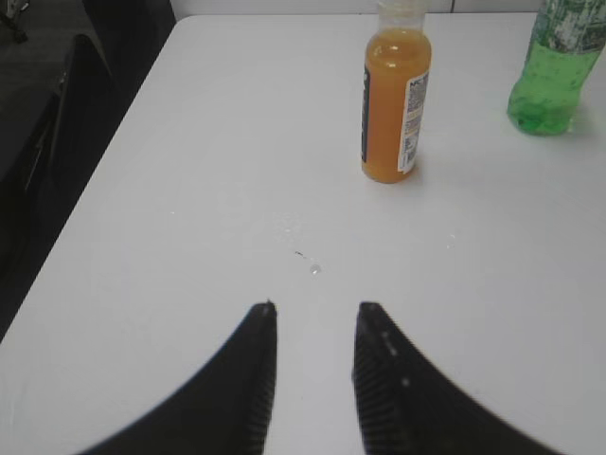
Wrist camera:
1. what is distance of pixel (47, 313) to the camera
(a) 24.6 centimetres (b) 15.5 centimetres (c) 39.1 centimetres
(c)
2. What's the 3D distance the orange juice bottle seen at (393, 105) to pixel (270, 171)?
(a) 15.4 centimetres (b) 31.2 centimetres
(a)
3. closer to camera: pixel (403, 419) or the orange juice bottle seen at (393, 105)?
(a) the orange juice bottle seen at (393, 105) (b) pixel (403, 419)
(b)
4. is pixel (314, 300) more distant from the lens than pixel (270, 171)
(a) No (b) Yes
(a)
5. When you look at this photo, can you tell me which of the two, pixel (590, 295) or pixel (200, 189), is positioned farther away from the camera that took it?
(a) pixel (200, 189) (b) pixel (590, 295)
(a)
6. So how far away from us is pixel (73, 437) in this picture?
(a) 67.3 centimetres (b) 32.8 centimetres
(b)
